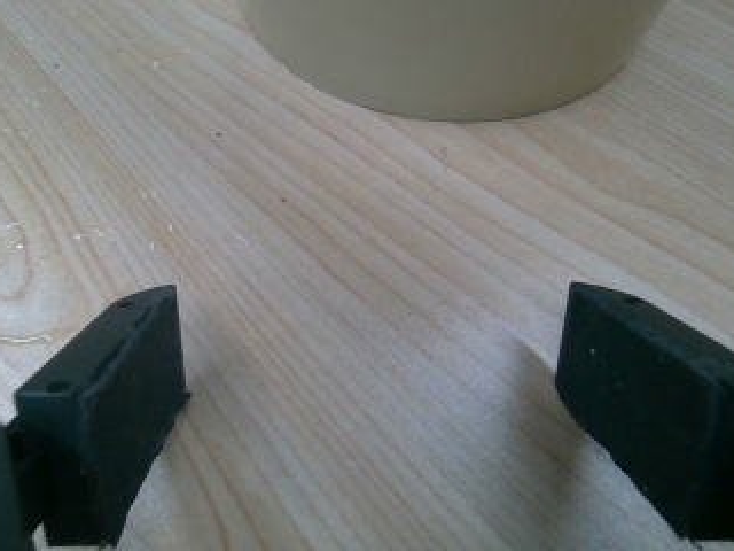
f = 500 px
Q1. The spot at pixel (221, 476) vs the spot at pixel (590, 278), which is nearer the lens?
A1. spot at pixel (221, 476)

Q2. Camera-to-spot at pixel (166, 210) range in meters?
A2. 0.121

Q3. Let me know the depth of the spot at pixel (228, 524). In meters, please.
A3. 0.088

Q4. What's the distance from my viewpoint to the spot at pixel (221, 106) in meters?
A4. 0.140

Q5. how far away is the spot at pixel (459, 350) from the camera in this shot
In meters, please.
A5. 0.108

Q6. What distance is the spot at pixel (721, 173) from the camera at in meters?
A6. 0.137

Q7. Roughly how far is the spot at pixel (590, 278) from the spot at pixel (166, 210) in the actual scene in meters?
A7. 0.103

